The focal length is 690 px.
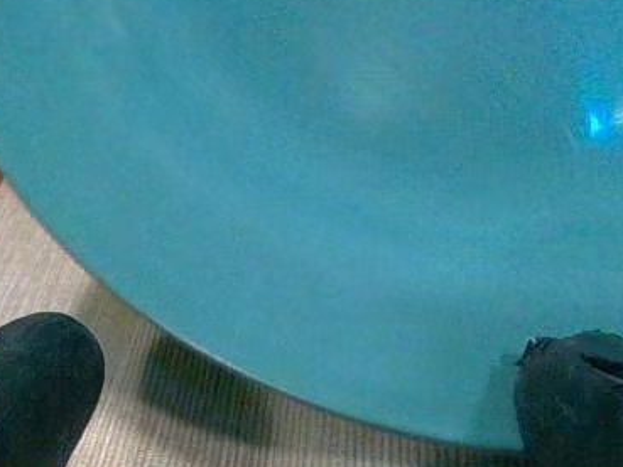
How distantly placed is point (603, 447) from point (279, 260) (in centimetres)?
5.8

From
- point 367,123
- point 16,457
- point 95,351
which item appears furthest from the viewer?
point 367,123

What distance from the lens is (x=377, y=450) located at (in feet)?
0.373

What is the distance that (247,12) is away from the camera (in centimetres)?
12.9

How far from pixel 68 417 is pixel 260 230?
1.89 inches

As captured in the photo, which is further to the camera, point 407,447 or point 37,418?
point 407,447

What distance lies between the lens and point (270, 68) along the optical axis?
0.129m

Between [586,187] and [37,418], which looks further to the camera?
[586,187]

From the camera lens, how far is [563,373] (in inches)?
3.47

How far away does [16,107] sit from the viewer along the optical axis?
10.9cm

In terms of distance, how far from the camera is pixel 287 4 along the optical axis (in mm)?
128

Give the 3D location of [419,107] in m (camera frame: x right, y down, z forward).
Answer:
(0.019, -0.022, 0.126)

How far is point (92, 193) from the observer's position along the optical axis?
0.110 meters

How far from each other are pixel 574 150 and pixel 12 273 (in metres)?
0.127

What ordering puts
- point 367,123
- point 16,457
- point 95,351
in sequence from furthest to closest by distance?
point 367,123 > point 95,351 > point 16,457

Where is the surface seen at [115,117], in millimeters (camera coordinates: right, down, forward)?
(-34, -20, 120)

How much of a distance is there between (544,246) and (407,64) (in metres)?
0.040

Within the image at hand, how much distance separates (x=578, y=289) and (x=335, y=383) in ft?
0.139

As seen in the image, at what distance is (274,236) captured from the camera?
0.394ft

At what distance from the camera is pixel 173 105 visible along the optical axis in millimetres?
125

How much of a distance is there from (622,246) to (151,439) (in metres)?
0.088

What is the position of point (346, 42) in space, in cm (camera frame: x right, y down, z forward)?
(0.6, -3.4, 12.8)
